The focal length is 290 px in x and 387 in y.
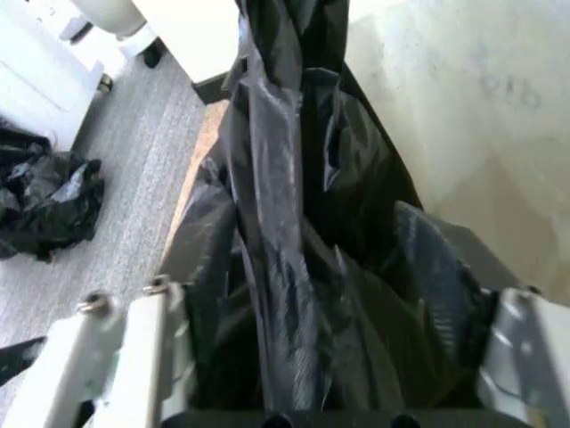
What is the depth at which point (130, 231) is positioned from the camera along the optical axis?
74.4 centimetres

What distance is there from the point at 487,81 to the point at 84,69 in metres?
1.27

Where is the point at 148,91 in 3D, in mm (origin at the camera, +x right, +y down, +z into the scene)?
(-465, -321, 1000)

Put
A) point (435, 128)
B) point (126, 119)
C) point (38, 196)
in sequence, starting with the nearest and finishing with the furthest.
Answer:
point (435, 128) < point (38, 196) < point (126, 119)

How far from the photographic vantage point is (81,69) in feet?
3.43

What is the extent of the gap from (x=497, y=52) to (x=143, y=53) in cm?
113.4

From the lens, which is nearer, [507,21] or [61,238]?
[507,21]

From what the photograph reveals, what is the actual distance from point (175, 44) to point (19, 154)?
0.50 metres

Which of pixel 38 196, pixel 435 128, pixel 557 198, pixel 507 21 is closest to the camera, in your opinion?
pixel 507 21

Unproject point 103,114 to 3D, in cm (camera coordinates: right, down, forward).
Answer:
(-69.0, -29.0, 111.1)

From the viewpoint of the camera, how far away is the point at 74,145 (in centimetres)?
111.9

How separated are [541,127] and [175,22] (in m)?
0.65

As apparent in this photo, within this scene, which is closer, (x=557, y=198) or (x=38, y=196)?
(x=557, y=198)

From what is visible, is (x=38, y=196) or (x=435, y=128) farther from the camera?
(x=38, y=196)

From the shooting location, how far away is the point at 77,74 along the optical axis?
3.395ft

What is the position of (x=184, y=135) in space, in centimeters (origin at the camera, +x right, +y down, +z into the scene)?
(-26.5, -16.0, 78.7)

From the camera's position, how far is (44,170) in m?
0.76

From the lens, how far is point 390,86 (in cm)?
23.9

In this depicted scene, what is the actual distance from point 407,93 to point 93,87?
1208 mm

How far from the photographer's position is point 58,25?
1.67m

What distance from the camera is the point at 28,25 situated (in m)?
0.92

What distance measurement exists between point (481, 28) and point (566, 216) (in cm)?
11.4

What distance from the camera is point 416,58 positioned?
21.0 centimetres
